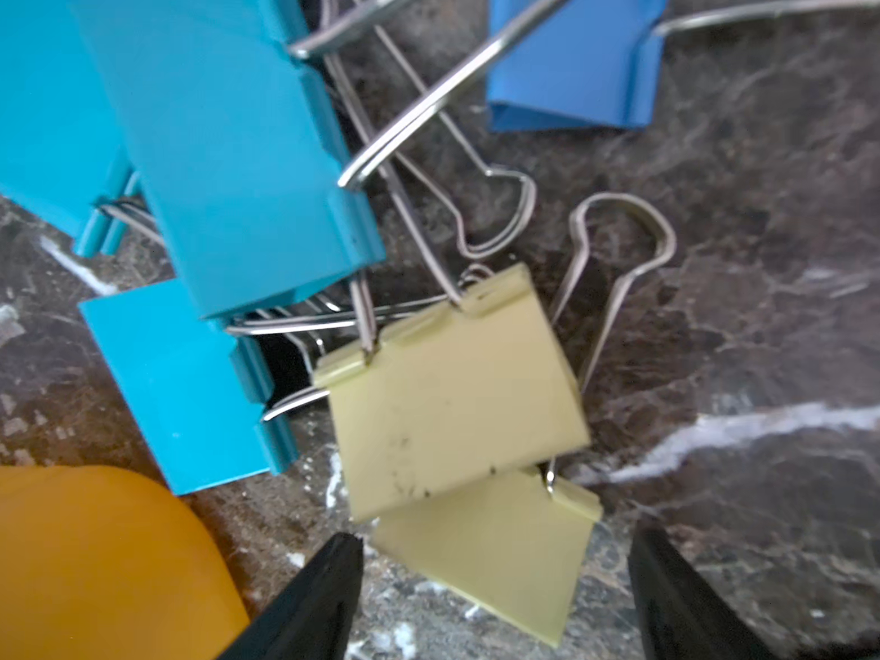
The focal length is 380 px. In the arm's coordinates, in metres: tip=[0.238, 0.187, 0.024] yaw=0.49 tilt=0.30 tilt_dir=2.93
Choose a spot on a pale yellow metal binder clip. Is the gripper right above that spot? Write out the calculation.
Pale yellow metal binder clip: at (496, 538)
Where the gripper would land: (491, 554)
Offset right in the image ≈ 0.001 m
Offset up in the image ≈ 0.006 m
Image right, in the arm's axes = (cos(yaw), sin(yaw)) = (cos(0.49), sin(0.49)) = (0.882, 0.471)
Image up, in the arm's axes = (-sin(yaw), cos(yaw)) = (-0.471, 0.882)
Move = offset right × image right + offset up × image up = 0.001 × (0.882, 0.471) + 0.006 × (-0.471, 0.882) = (-0.002, 0.006) m
Target = tip + move = (0.238, 0.187) + (-0.002, 0.006) = (0.236, 0.193) m
Length of the move = √((-0.002)² + 0.006²) = 0.006 m
Lined up (within 0.02 m)? 0.006 < 0.02, so yes
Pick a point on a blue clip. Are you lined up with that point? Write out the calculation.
Blue clip: at (578, 76)
Where the gripper would land: (491, 554)
Offset right in the image ≈ 0.014 m
Offset up in the image ≈ 0.097 m
Image right, in the arm's axes = (cos(yaw), sin(yaw)) = (cos(0.49), sin(0.49)) = (0.882, 0.471)
Image up, in the arm's axes = (-sin(yaw), cos(yaw)) = (-0.471, 0.882)
Move = offset right × image right + offset up × image up = 0.014 × (0.882, 0.471) + 0.097 × (-0.471, 0.882) = (-0.033, 0.092) m
Target = tip + move = (0.238, 0.187) + (-0.033, 0.092) = (0.205, 0.279) m
Length of the move = √((-0.033)² + 0.092²) = 0.098 m
Lined up (within 0.02 m)? 0.098 ≥ 0.02, so no
